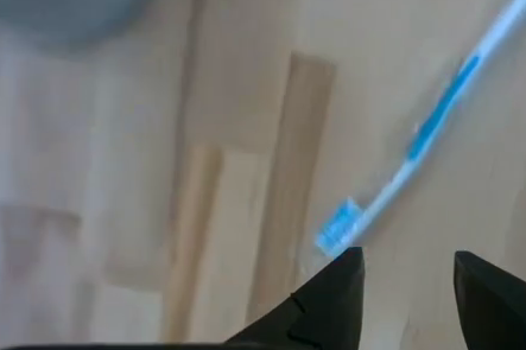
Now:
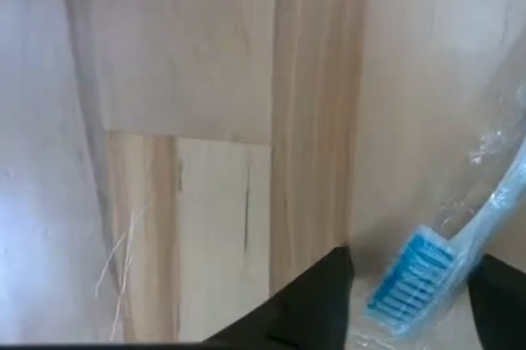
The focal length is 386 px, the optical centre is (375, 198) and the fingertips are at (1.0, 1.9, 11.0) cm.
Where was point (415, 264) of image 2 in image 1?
[343, 220]
